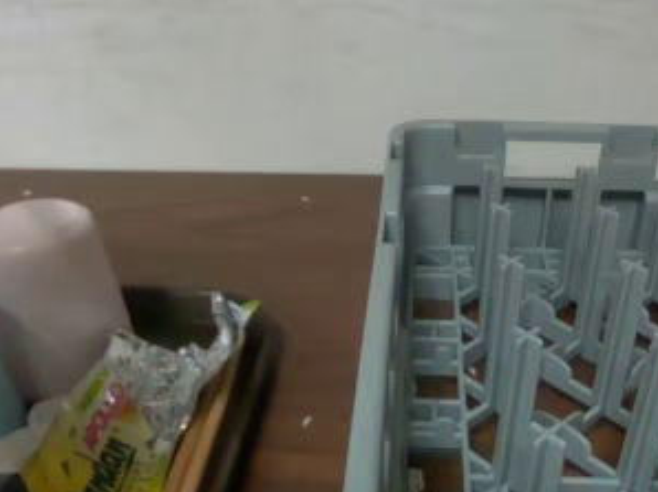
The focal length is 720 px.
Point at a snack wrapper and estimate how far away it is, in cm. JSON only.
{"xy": [98, 468], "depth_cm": 29.7}
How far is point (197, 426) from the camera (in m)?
0.330
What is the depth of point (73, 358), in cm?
35.1
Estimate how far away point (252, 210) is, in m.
0.554
